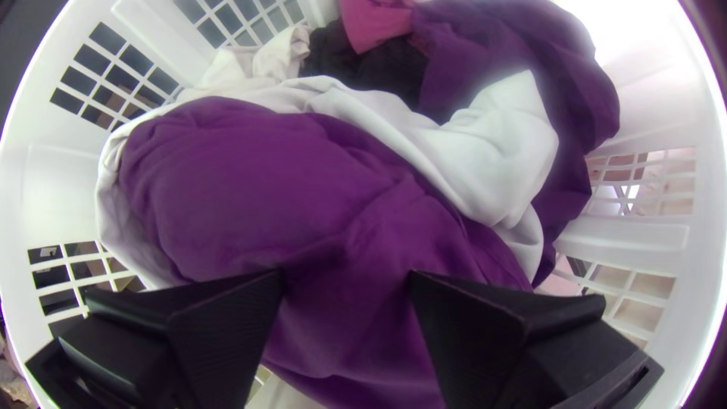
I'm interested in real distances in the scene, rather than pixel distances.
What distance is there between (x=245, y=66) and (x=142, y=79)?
0.334 ft

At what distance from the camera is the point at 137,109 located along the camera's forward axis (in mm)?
176

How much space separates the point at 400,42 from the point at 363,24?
4.5 centimetres

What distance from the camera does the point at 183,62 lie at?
0.586 feet

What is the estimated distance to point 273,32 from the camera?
0.215 metres

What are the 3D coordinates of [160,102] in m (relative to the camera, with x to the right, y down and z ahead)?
(-0.181, -0.105, 0.194)

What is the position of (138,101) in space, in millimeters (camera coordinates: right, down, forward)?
(-193, -102, 171)

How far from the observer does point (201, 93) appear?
7.59 inches

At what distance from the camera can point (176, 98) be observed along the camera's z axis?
0.653 feet

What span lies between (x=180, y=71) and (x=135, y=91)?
1.87 inches

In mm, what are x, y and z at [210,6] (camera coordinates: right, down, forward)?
(-117, -177, 152)

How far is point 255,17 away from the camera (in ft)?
0.637

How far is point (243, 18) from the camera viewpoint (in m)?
0.187

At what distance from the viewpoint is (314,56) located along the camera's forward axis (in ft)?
0.764

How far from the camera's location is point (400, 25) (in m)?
0.211
